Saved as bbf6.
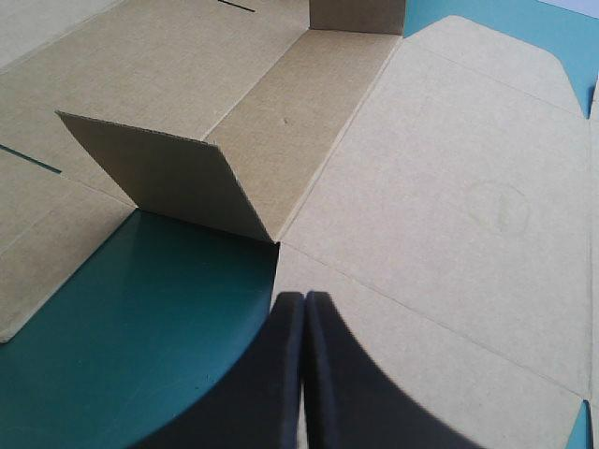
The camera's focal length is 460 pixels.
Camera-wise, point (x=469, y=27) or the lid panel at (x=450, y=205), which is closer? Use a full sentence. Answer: For point (x=469, y=27) versus the lid panel at (x=450, y=205), closer to the camera is the lid panel at (x=450, y=205).
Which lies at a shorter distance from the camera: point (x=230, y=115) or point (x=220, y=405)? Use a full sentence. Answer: In the depth comparison of point (x=230, y=115) and point (x=220, y=405), the closer one is point (x=220, y=405).
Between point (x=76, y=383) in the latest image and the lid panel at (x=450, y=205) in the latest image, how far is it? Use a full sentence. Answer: As the crow flies, the lid panel at (x=450, y=205) in the latest image to point (x=76, y=383) in the latest image is 259 mm.
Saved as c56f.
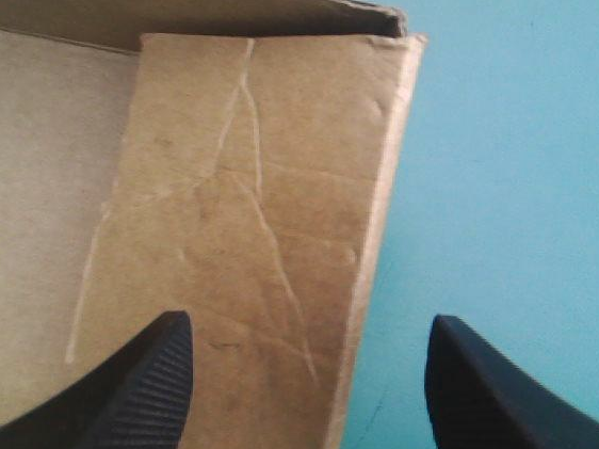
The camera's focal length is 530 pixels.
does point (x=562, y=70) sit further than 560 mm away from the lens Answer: no
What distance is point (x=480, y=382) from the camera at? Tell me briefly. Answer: Point (x=480, y=382) has a depth from the camera of 92 mm.
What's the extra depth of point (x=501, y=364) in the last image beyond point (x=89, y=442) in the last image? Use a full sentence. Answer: The offset in depth of point (x=501, y=364) in the last image relative to point (x=89, y=442) in the last image is 25 mm.
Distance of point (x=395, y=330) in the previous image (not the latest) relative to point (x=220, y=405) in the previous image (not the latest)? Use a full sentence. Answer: The vector from point (x=220, y=405) in the previous image (not the latest) to point (x=395, y=330) in the previous image (not the latest) has a length of 213 mm.
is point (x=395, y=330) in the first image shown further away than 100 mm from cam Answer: yes
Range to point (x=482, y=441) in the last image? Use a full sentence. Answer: Measured from the camera, point (x=482, y=441) in the last image is 91 mm away.
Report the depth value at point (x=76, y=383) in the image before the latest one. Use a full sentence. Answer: The estimated depth of point (x=76, y=383) in the image before the latest one from the camera is 238 mm.
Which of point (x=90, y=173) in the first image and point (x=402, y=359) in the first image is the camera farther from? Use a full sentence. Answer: Given point (x=90, y=173) in the first image and point (x=402, y=359) in the first image, the farther one from the lens is point (x=90, y=173) in the first image.
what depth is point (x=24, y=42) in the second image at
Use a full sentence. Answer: Point (x=24, y=42) in the second image is at a depth of 229 mm.
